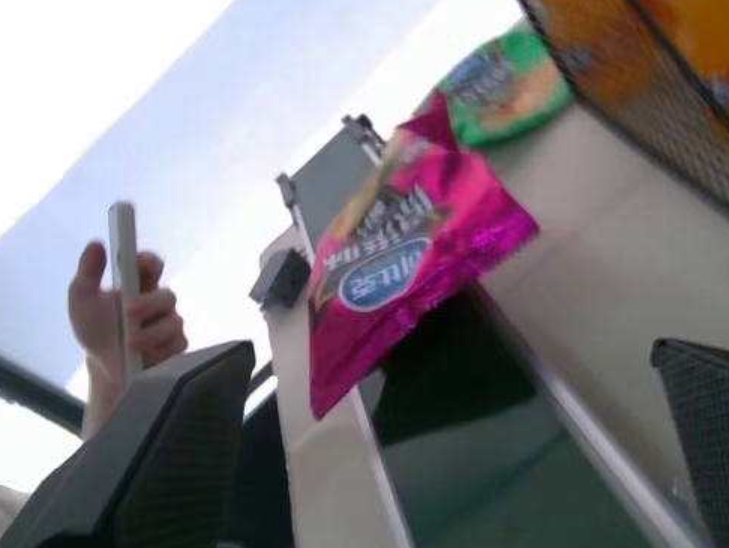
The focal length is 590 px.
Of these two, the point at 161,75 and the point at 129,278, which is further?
the point at 161,75

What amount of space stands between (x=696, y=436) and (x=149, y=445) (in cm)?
8.0

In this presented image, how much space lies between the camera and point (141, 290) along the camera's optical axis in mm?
515

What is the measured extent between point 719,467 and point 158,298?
481 mm

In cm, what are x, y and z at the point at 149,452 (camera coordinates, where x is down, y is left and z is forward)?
(2.0, 2.4, 6.6)

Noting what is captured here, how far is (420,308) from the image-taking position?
27.0cm

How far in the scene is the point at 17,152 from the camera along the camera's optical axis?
2.933 ft

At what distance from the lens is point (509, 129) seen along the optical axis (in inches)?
19.00

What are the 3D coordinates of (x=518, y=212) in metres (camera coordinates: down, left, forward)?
(-0.027, -0.067, 0.255)

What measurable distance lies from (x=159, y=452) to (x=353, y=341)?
21.5 centimetres

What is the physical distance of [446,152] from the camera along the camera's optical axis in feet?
1.08

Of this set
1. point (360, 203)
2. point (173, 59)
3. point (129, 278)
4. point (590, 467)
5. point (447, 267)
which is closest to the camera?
point (590, 467)

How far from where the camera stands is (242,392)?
0.10m

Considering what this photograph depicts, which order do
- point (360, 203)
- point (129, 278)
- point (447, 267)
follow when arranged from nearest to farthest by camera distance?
1. point (447, 267)
2. point (360, 203)
3. point (129, 278)

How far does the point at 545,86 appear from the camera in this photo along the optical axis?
476 millimetres

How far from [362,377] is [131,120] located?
751mm

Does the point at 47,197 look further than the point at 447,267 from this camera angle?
Yes

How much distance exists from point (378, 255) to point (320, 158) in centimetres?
35.4

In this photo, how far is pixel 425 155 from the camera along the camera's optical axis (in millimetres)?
341

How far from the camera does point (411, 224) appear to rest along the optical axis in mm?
308

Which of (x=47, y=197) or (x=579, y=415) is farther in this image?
(x=47, y=197)

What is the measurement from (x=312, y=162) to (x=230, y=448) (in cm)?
57.4

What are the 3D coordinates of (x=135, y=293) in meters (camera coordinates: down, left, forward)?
(0.017, 0.192, 0.503)
